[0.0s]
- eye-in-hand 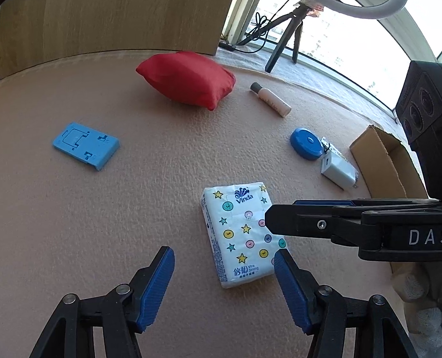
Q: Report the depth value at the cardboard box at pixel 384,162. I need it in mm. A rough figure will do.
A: 223 mm
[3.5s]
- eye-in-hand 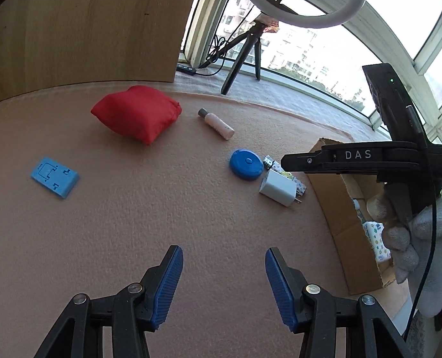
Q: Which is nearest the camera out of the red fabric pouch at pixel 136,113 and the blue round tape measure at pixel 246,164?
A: The red fabric pouch
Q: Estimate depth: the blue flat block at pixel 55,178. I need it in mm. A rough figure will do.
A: 179 mm
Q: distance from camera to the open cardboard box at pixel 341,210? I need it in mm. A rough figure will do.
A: 245 mm
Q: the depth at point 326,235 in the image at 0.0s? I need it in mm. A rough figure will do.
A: 89 mm
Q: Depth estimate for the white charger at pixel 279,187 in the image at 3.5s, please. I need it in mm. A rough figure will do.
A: 252 mm
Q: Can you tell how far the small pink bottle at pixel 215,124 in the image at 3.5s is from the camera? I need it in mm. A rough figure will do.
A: 305 mm
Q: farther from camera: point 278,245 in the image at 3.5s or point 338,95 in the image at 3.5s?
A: Point 338,95 in the image at 3.5s
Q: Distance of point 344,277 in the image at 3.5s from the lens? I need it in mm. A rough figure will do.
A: 223 mm
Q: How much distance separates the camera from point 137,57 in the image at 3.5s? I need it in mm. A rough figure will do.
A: 317 mm
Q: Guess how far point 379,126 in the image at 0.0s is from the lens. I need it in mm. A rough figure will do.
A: 446 mm
